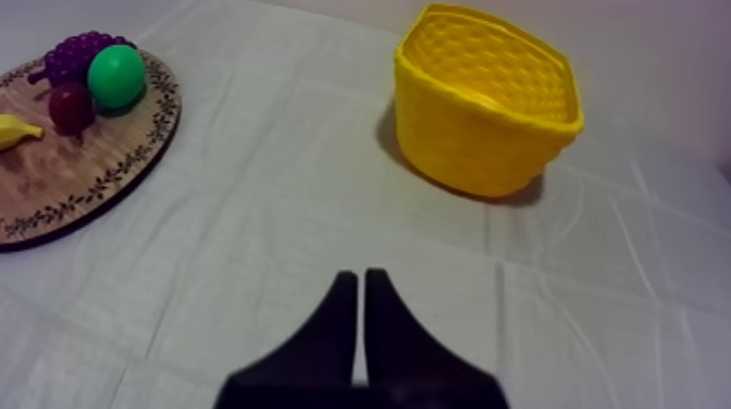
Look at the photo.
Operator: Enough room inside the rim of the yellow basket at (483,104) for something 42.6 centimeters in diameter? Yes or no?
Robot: No.
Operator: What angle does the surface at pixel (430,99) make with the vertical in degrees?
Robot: 10
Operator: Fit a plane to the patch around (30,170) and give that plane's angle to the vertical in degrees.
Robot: 88
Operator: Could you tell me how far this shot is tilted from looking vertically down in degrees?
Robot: 43
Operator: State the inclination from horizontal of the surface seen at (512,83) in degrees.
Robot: 64
